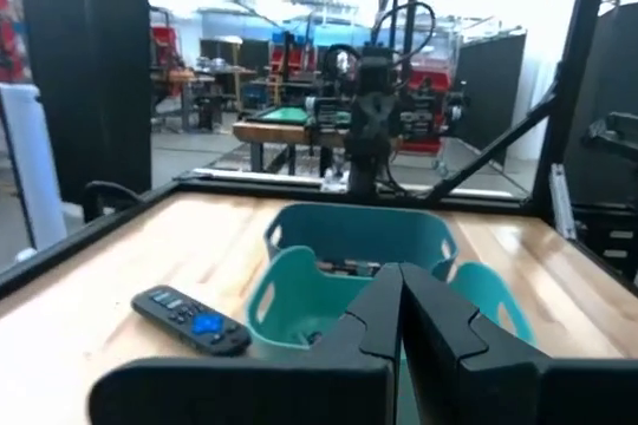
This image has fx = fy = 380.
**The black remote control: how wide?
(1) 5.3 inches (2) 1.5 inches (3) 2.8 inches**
2

